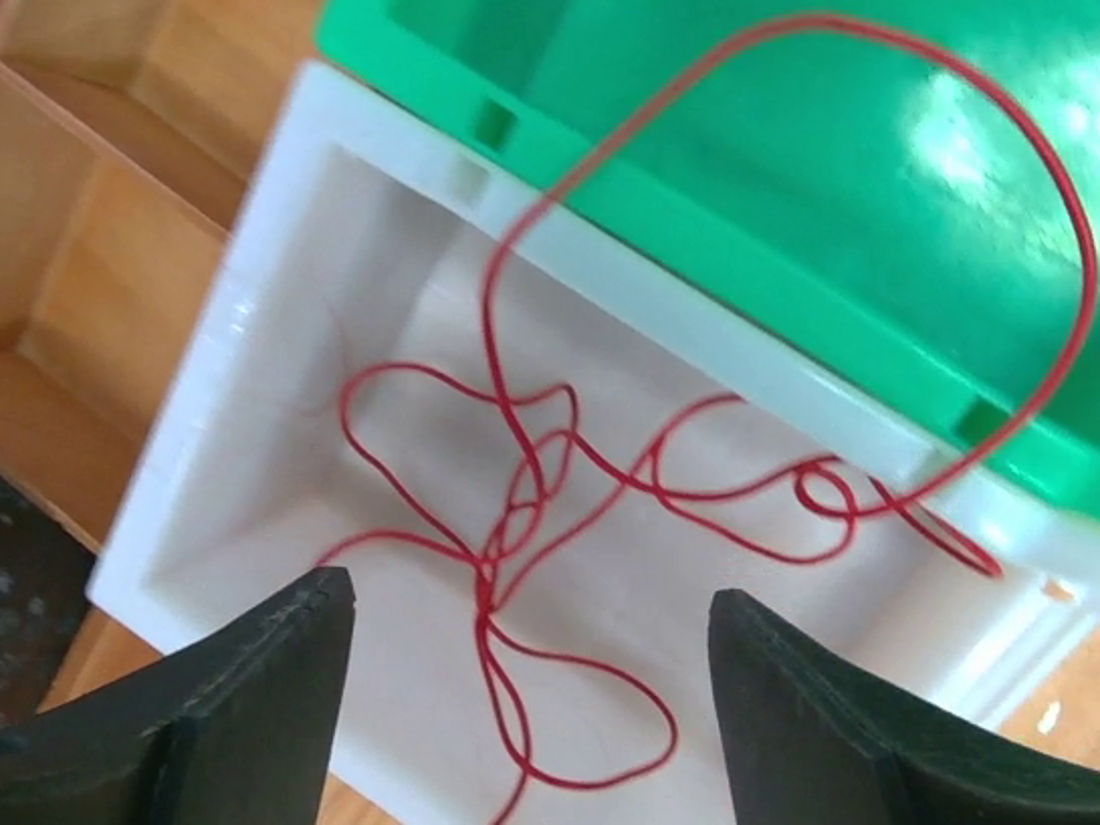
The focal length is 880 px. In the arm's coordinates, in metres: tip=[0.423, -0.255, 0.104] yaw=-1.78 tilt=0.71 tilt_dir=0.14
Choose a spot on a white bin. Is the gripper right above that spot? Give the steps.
White bin: pixel (376, 206)
Going straight down, the gripper lands at: (624, 493)
Gap right in the image ≈ -0.041 m
Gap up in the image ≈ 0.067 m
Image right, in the arm's axes = (cos(yaw), sin(yaw)) = (cos(-1.78), sin(-1.78)) = (-0.208, -0.978)
Image up, in the arm's axes = (-sin(yaw), cos(yaw)) = (0.978, -0.208)
Move = gap right × image right + gap up × image up = -0.041 × (-0.208, -0.978) + 0.067 × (0.978, -0.208) = (0.074, 0.026) m
New position = tip + move = (0.423, -0.255) + (0.074, 0.026) = (0.497, -0.229) m
Distance to move = √(0.074² + 0.026²) = 0.078 m
Lined up (within 0.02 m)? 0.078 ≥ 0.02, so no
